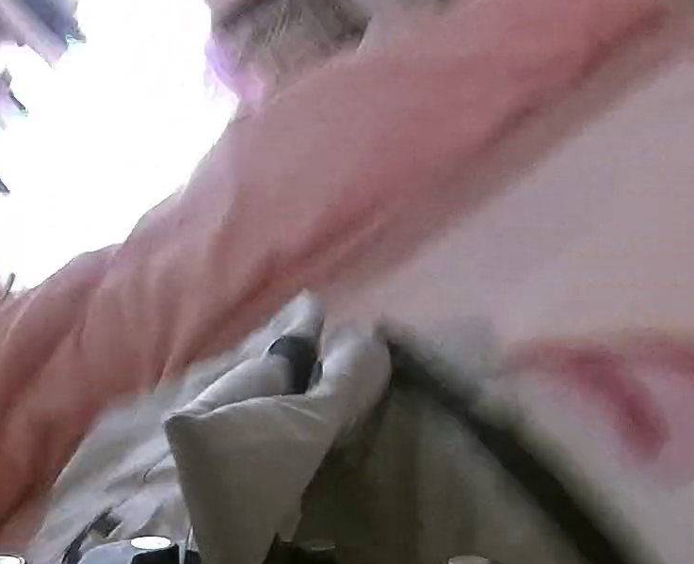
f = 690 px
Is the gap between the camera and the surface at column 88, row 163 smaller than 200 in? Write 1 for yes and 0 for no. 1
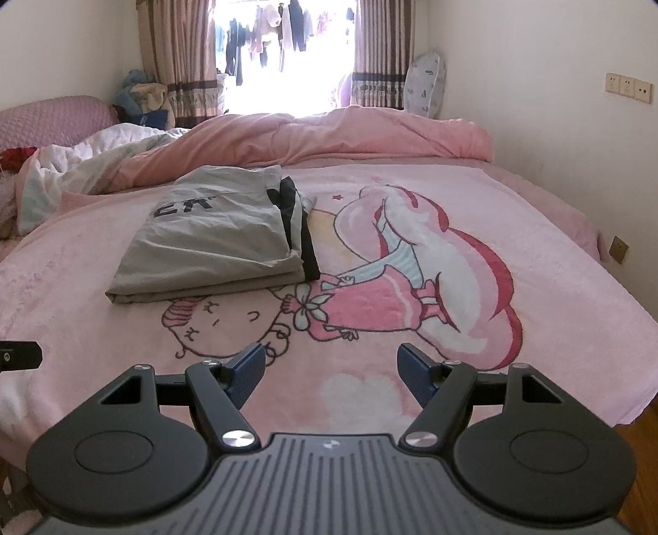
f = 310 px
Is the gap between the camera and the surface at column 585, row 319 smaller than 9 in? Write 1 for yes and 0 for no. 0
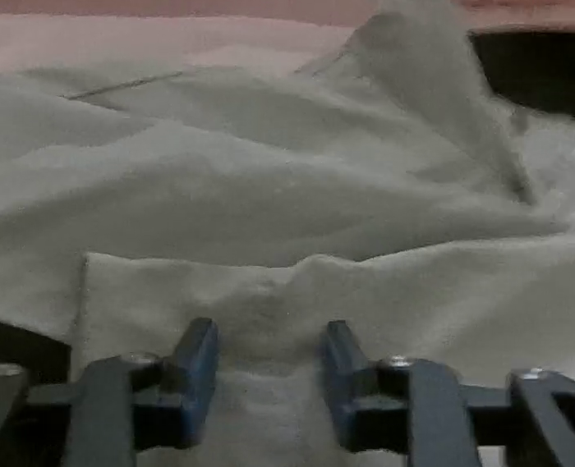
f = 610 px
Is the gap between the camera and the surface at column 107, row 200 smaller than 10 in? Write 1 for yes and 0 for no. 1
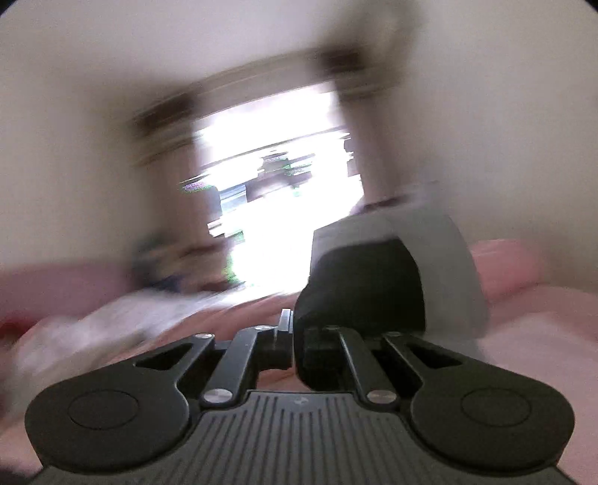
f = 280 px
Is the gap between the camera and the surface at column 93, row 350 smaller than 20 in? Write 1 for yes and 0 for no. 0
